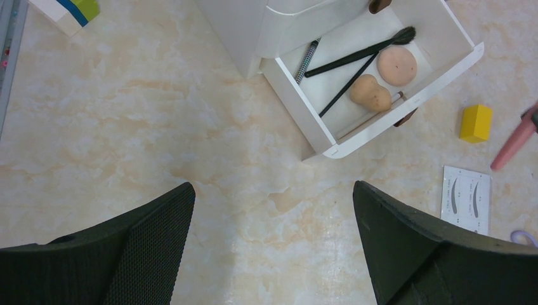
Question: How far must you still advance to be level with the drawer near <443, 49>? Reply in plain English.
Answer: Along the tool axis, the drawer near <443, 49> sits beyond the tool tip by 273 mm.

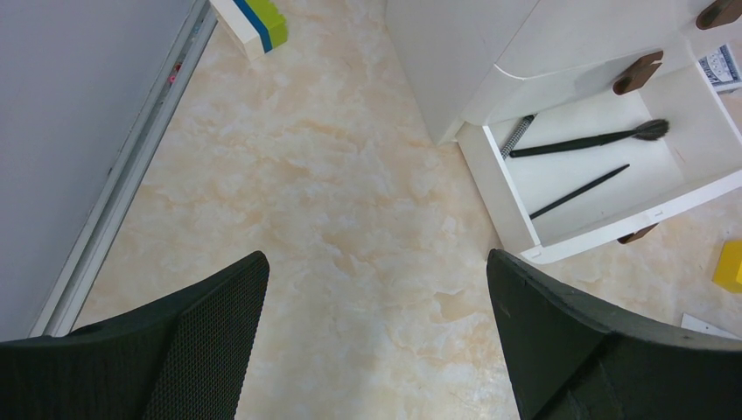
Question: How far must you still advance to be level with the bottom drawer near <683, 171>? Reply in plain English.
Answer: Along the tool axis, the bottom drawer near <683, 171> sits beyond the tool tip by 217 mm.

